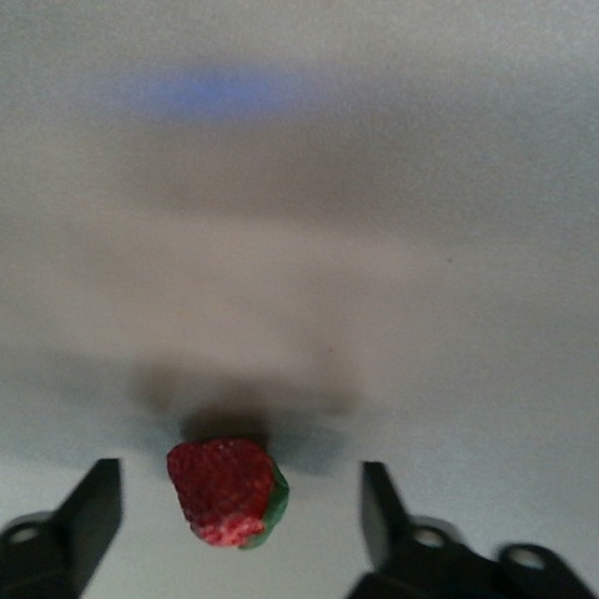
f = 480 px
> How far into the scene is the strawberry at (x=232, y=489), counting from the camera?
The camera is 0.139m from the strawberry at (x=232, y=489).
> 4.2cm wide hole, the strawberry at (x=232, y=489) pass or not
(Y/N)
Y
